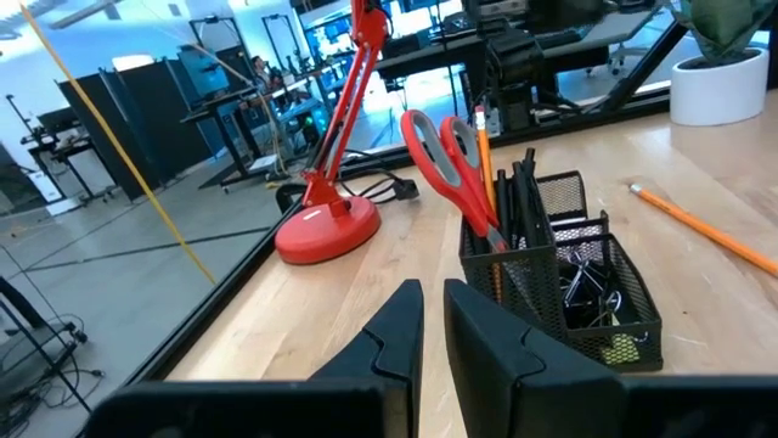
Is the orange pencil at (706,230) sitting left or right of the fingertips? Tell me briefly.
My answer: right.
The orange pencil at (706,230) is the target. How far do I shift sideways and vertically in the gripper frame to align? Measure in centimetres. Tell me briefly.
Move 25.1 cm to the right and 6.1 cm down.
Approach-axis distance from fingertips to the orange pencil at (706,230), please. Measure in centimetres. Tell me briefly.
Roughly 20.8 cm ahead of the tips.
